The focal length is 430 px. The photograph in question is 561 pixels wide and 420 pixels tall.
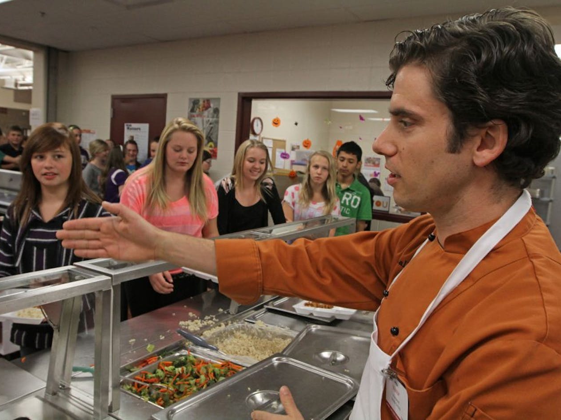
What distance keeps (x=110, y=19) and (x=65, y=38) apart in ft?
5.30

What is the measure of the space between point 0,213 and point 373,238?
3.57 meters

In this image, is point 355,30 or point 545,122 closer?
point 545,122

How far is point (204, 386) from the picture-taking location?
4.53ft

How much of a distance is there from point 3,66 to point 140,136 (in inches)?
231

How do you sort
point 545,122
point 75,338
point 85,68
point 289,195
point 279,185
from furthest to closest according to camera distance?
point 85,68 → point 279,185 → point 289,195 → point 75,338 → point 545,122

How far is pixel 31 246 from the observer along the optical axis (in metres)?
1.93

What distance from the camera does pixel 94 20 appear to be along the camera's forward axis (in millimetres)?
5517

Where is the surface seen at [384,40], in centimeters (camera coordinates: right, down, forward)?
(112, -183, 466)

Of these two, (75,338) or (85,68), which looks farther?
(85,68)

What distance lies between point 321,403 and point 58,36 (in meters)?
6.95

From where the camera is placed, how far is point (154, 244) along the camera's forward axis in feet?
3.69

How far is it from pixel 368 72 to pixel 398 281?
4.12 metres

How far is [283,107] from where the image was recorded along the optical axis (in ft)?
22.2

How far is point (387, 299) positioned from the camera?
1.07 meters

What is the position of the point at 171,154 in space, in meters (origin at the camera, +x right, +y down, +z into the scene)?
(-0.65, -0.33, 2.52)

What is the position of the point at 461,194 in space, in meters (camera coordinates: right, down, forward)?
(0.38, -0.03, 0.91)

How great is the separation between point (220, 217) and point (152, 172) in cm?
80

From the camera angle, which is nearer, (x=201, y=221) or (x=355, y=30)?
(x=201, y=221)

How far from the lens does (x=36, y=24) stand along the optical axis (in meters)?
5.88

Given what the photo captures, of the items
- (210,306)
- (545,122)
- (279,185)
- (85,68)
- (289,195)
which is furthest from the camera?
(85,68)

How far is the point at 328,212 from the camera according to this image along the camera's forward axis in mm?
3595

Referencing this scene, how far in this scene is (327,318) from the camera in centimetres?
196
